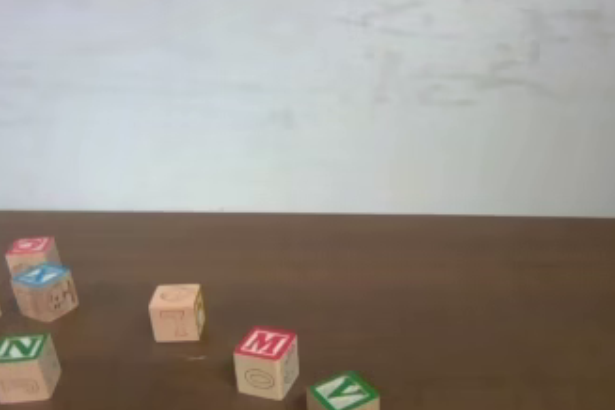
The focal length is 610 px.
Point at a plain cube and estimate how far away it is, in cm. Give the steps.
Position in the image: (175, 305)
Endpoints: (176, 284), (176, 341)
Span in the image = 341 − 284 = 57 px
Actual span ≈ 3.9 cm
Distance from the camera = focal length × actual span ÷ span in the image = 610 × 3.9 ÷ 57 = 41.7 cm
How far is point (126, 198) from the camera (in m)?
0.620
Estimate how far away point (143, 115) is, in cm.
57.9
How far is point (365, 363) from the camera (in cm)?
40.6
